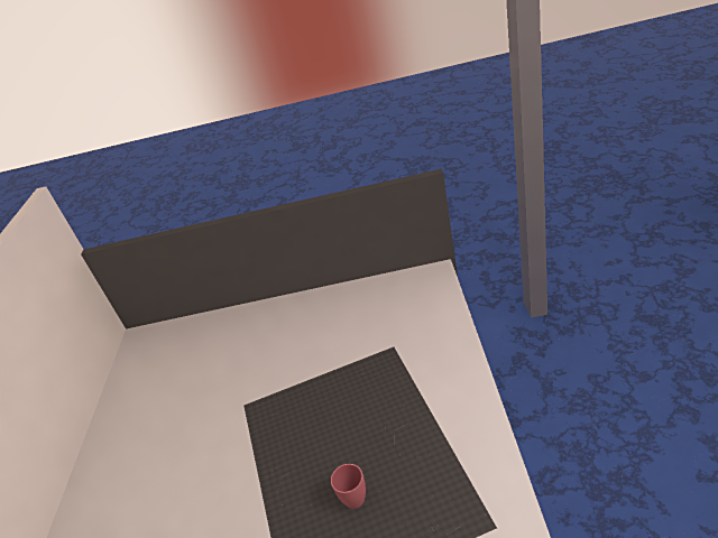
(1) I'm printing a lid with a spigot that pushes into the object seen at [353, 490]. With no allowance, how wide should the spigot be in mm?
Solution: 45 millimeters
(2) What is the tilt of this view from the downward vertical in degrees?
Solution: 55 degrees
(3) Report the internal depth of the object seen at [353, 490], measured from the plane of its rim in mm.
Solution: 51 millimeters
